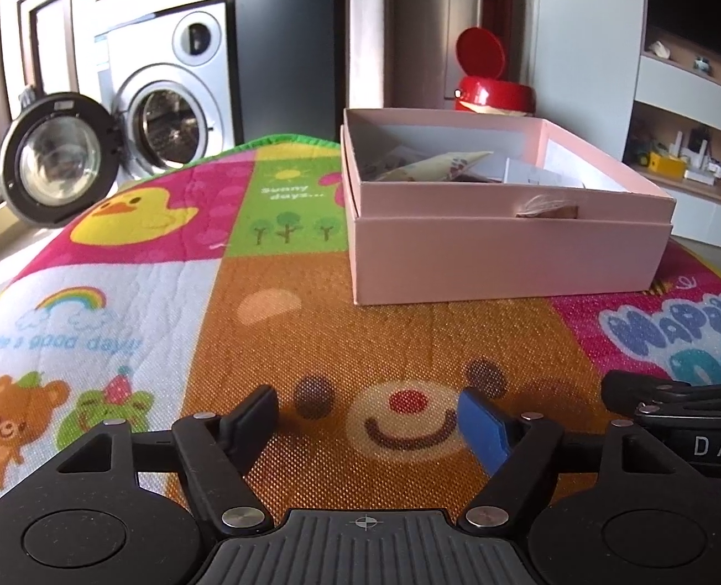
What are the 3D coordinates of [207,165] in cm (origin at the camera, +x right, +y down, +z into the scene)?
(-16.5, -13.7, 41.1)

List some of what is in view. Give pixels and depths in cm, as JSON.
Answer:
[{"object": "colourful cartoon play mat", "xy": [253, 331], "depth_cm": 20.5}, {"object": "pink cardboard box", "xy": [507, 259], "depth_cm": 20.9}]

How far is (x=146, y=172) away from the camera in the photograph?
1387mm

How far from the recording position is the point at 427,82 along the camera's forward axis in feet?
4.107

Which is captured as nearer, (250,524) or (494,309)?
(250,524)

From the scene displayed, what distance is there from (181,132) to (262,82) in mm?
423

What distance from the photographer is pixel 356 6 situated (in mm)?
953

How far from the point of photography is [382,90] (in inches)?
42.86

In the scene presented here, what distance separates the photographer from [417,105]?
1.304 m

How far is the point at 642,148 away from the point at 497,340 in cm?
190.2

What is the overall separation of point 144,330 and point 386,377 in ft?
0.433

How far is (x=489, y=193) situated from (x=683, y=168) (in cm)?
199.6

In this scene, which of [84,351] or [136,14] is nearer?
[84,351]

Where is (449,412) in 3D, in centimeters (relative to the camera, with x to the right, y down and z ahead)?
(3.6, 4.9, 16.3)

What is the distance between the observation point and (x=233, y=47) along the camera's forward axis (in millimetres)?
1070

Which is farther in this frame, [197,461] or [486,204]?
[486,204]

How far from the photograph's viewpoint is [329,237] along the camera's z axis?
0.285 metres

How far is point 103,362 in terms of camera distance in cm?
18.0
